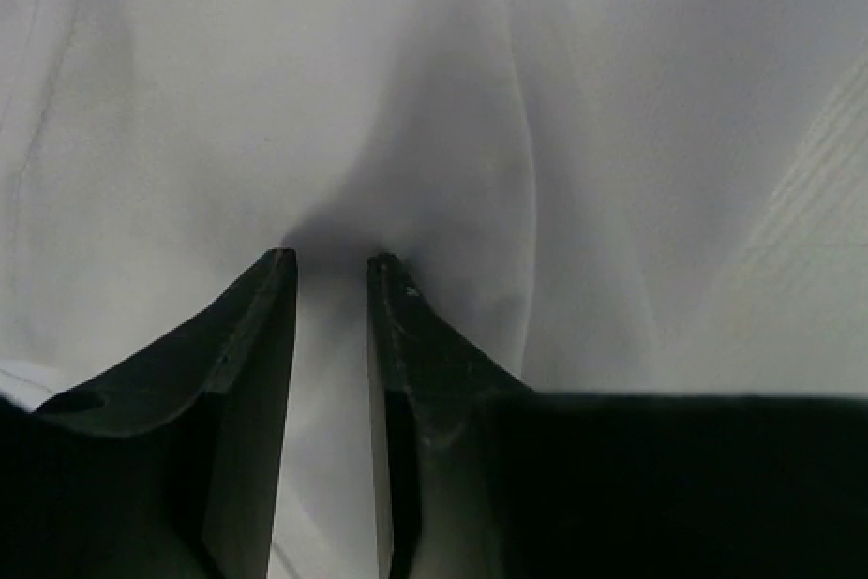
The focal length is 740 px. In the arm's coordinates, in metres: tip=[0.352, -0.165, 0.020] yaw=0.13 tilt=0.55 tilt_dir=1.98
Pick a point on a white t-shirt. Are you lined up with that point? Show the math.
White t-shirt: at (139, 6)
Spot straight below the gripper: (330, 262)
Gap right in the picture ≈ -0.036 m
Gap up in the picture ≈ 0.051 m
Picture right, in the arm's axes = (cos(yaw), sin(yaw)) = (cos(0.13), sin(0.13)) = (0.992, 0.130)
Picture up, in the arm's axes = (-sin(yaw), cos(yaw)) = (-0.130, 0.992)
Move = gap right × picture right + gap up × picture up = -0.036 × (0.992, 0.130) + 0.051 × (-0.130, 0.992) = (-0.042, 0.046) m
Goal = tip + move = (0.352, -0.165) + (-0.042, 0.046) = (0.310, -0.119) m
Length of the move = √((-0.042)² + 0.046²) = 0.062 m
Lined up (within 0.02 m)? 0.062 ≥ 0.02, so no
